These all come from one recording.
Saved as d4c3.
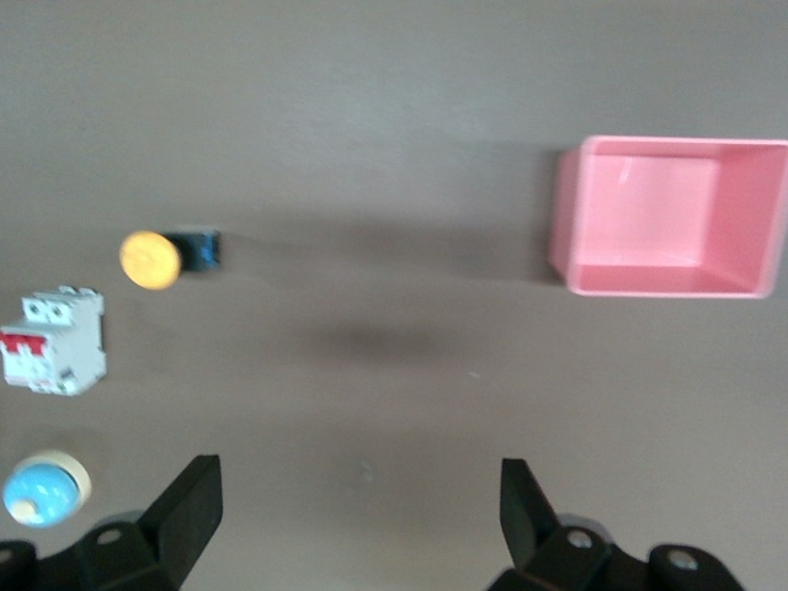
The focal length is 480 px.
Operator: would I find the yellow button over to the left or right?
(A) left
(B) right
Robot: (A) left
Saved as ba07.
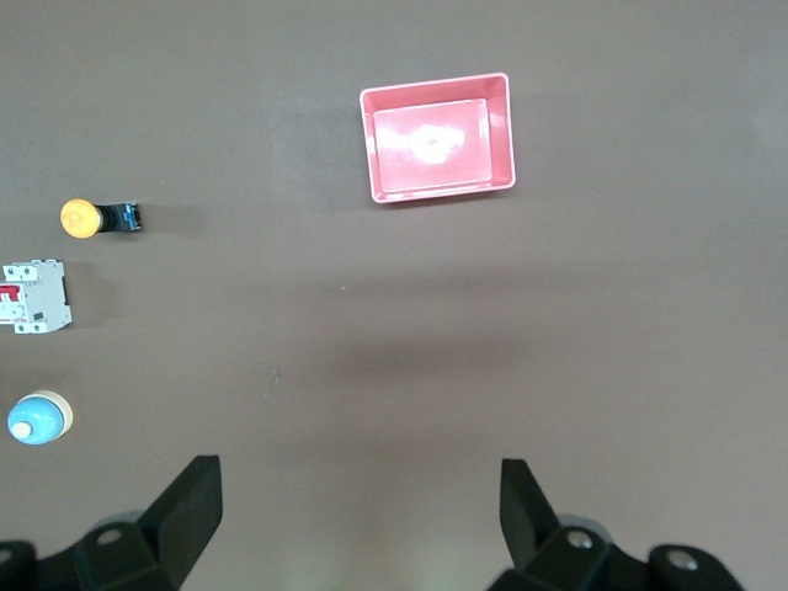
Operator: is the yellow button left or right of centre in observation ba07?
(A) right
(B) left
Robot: (B) left
